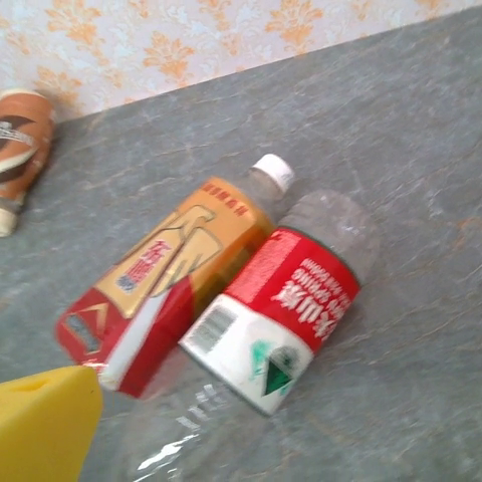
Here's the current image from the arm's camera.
What is the separation between the fingertips and the orange-labelled bottle at pixel (170, 272)?
a. 0.326 m b. 0.156 m
Answer: b.
What about the brown bottle at pixel (8, 151), within 1 m of the jaw tips?
a. No b. Yes
Answer: b.
